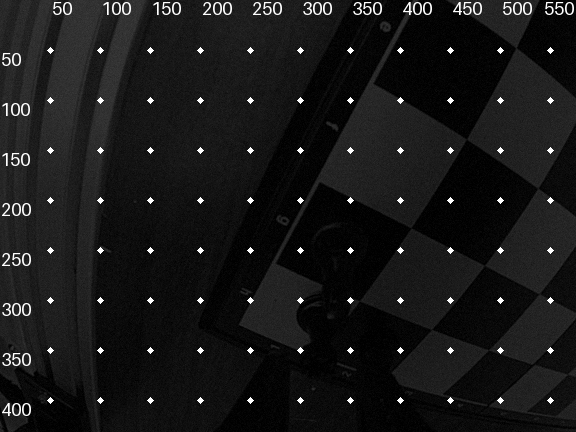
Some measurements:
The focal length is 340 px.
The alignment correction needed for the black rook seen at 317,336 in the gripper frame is 2 millimeters to the left and 9 millimeters up.
